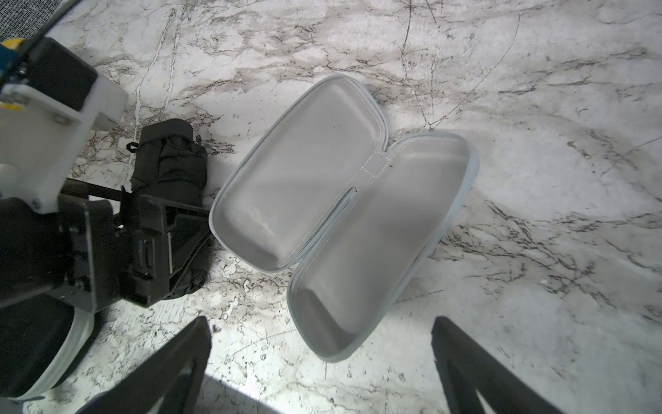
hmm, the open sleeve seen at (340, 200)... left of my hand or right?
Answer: right
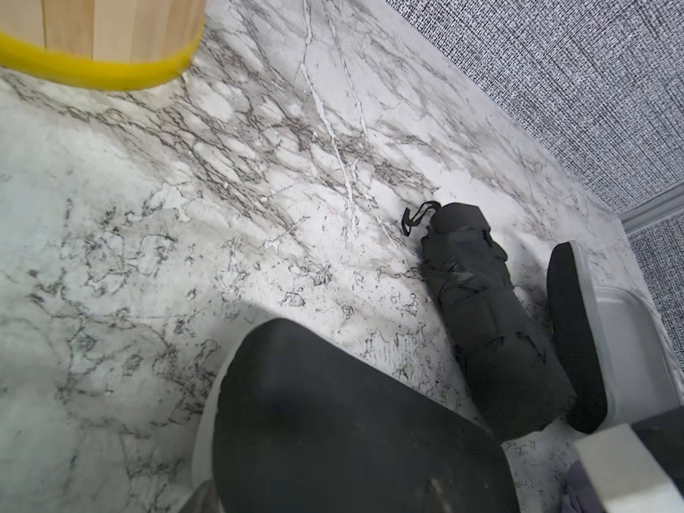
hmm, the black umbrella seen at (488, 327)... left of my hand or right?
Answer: right
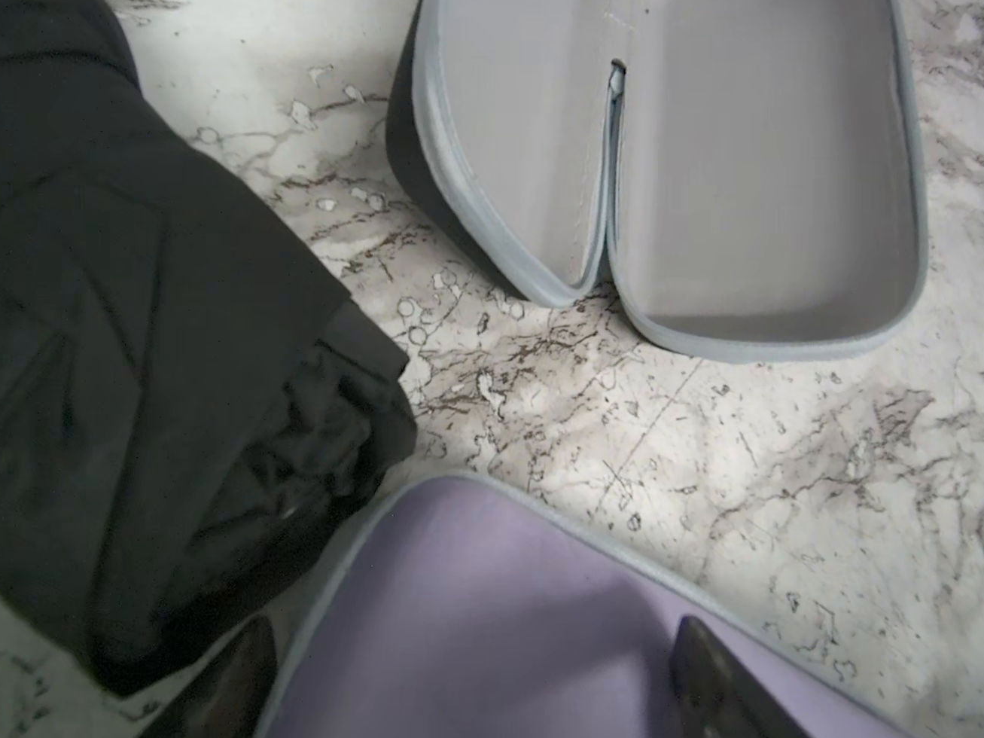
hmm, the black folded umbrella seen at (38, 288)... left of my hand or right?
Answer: left
